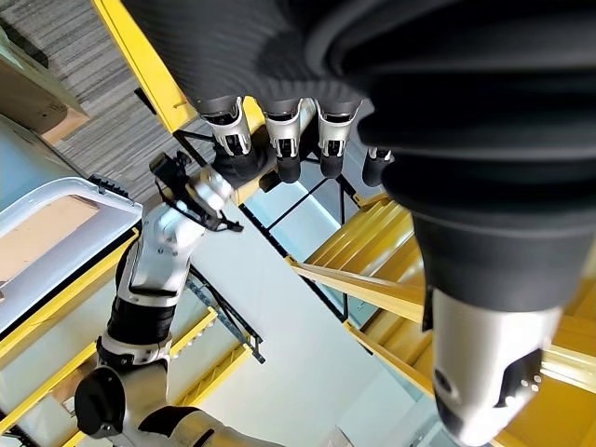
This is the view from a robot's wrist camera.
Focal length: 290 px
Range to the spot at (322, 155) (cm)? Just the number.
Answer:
19.7
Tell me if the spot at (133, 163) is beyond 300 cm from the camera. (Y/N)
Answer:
N.
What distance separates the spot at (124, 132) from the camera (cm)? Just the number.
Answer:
142.2
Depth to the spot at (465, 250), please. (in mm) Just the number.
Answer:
63
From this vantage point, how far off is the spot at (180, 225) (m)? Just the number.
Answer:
0.351
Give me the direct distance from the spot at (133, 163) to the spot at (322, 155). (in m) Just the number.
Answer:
1.877
